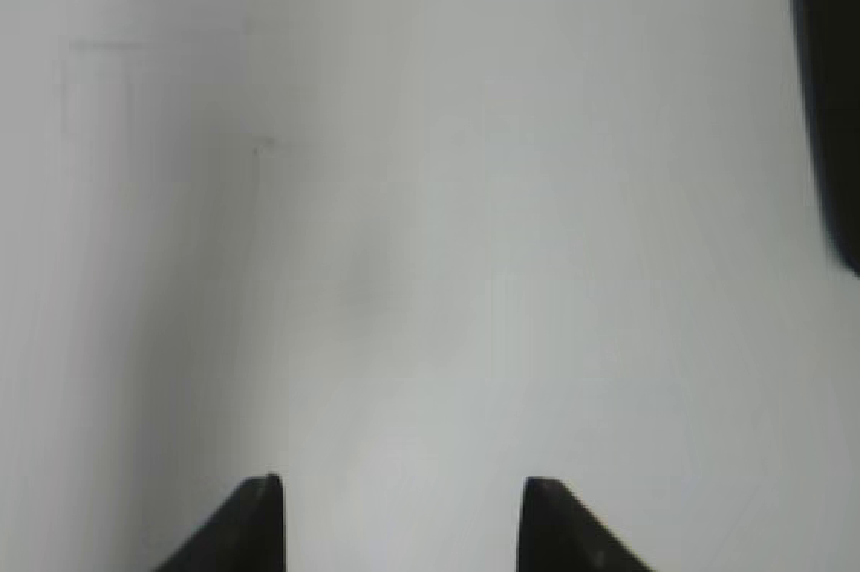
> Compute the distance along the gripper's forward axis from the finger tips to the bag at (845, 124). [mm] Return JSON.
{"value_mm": 208}
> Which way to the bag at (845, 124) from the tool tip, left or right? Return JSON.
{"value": "right"}
